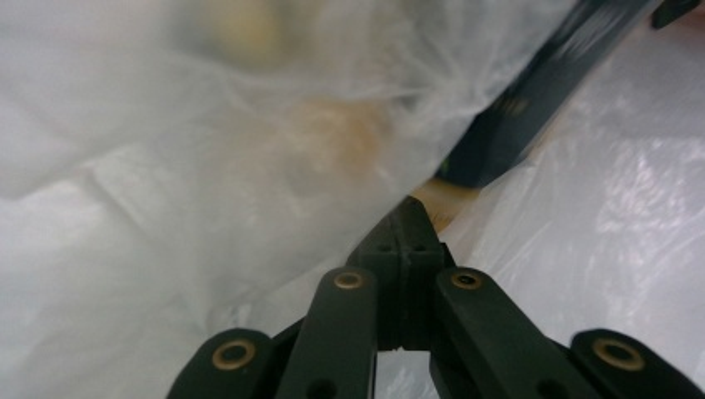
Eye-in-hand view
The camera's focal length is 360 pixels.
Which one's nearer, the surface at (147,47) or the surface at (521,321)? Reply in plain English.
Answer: Looks like the surface at (521,321).
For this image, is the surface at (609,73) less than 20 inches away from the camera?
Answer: Yes.
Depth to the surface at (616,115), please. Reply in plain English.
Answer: Somewhere near 7 inches.
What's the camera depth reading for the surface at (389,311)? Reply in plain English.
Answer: It's roughly 3 inches from the lens.
